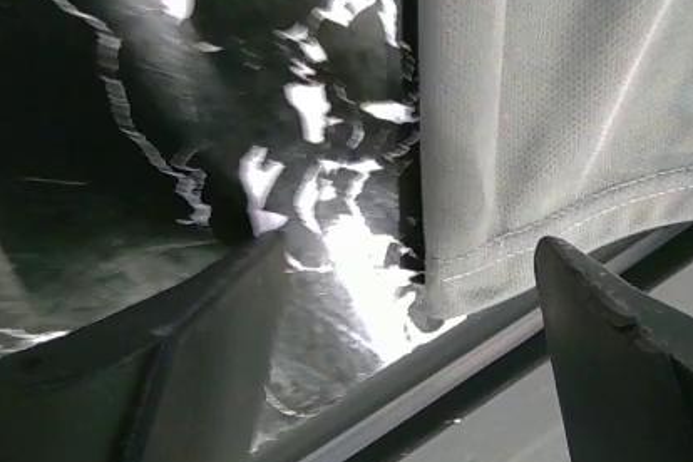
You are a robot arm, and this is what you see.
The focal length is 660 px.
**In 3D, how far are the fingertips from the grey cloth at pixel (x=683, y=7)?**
Around 110 mm to the grey cloth at pixel (x=683, y=7).

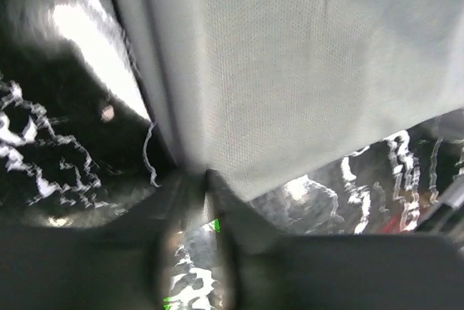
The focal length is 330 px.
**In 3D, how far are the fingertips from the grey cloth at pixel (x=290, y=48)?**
Around 74 mm to the grey cloth at pixel (x=290, y=48).

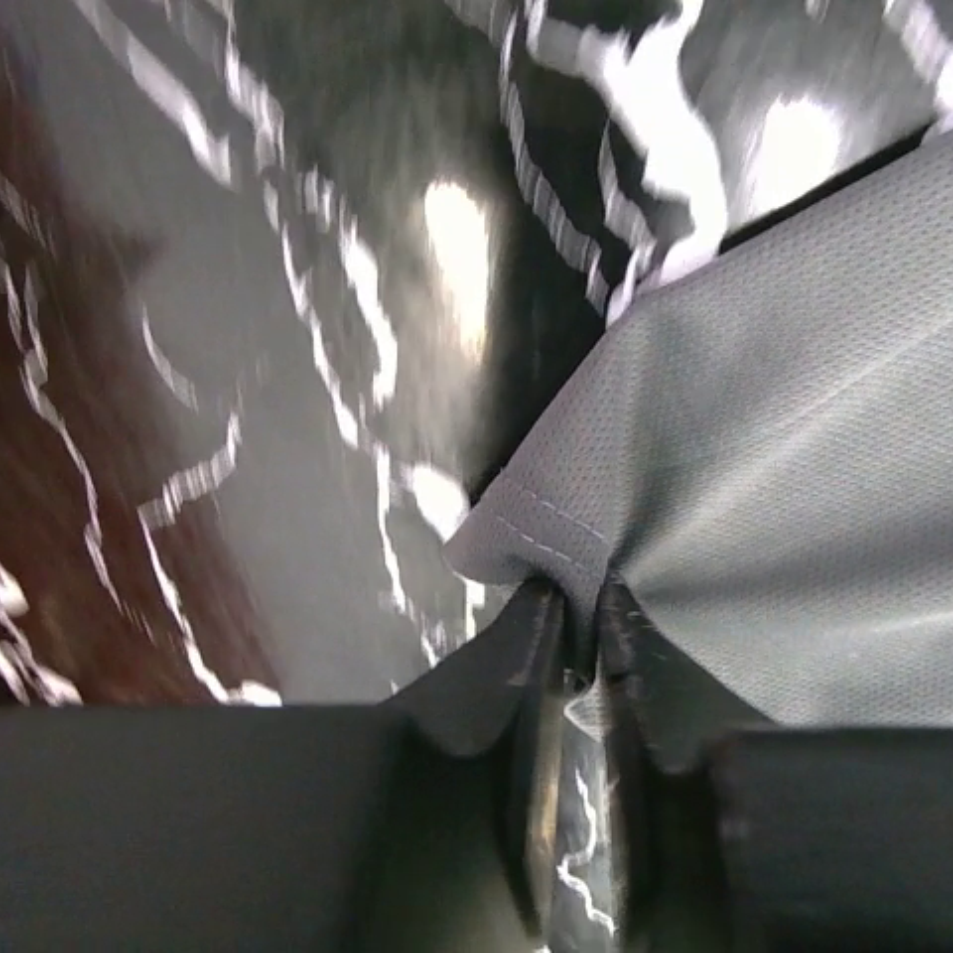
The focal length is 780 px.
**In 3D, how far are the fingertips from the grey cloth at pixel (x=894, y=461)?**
Around 62 mm to the grey cloth at pixel (x=894, y=461).

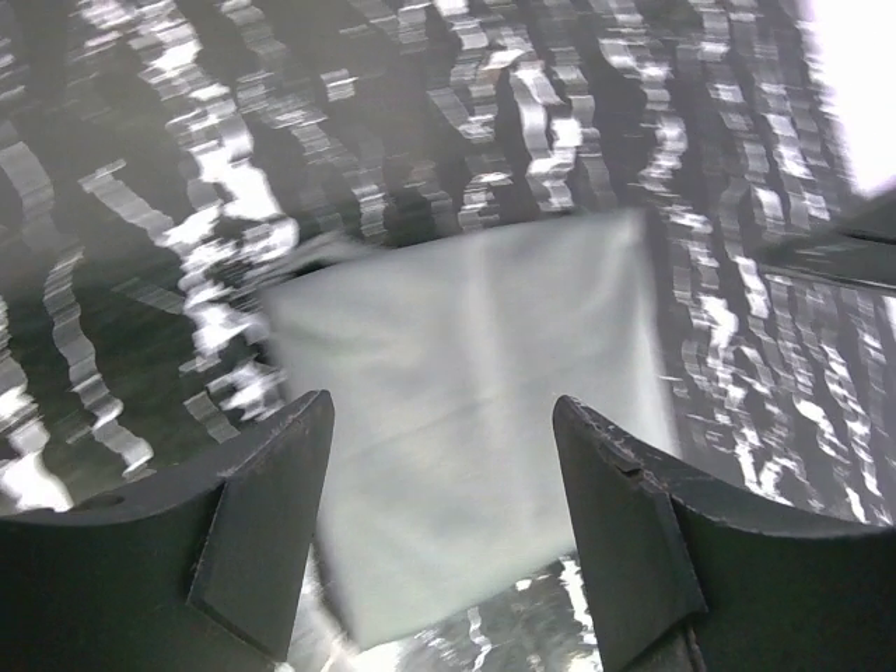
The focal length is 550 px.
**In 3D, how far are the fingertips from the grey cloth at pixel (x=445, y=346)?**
Around 143 mm to the grey cloth at pixel (x=445, y=346).

